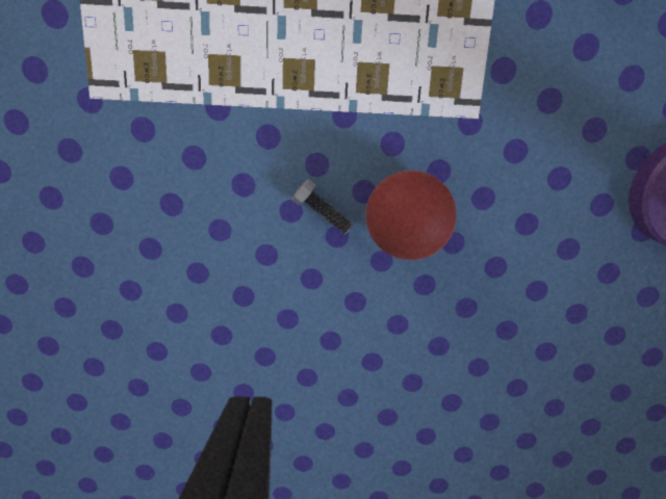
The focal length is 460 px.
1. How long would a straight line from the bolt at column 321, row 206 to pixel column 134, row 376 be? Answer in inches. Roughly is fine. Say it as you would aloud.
nine inches
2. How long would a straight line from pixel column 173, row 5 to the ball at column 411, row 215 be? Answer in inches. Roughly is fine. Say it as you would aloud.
nine inches
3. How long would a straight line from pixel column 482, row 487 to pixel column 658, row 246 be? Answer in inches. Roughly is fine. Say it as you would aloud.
eleven inches
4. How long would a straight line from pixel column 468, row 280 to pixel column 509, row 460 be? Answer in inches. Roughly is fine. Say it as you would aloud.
eight inches
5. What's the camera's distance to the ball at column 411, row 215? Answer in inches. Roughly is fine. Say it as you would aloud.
twelve inches
